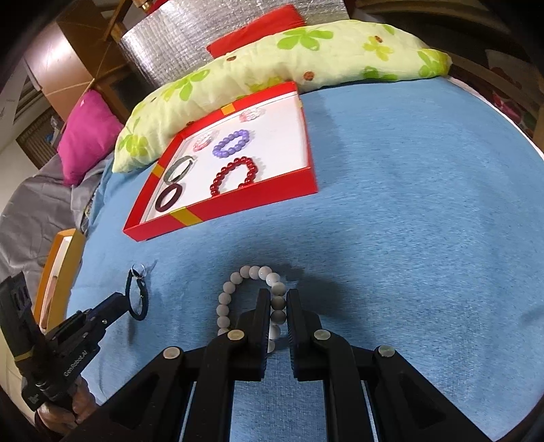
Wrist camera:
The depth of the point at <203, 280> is 17.6 centimeters.
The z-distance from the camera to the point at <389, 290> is 11.6 centimeters.
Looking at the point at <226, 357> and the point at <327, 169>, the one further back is the point at <327, 169>.
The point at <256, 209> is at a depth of 19.4 centimeters.
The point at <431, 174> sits 14.4 centimeters from the camera.
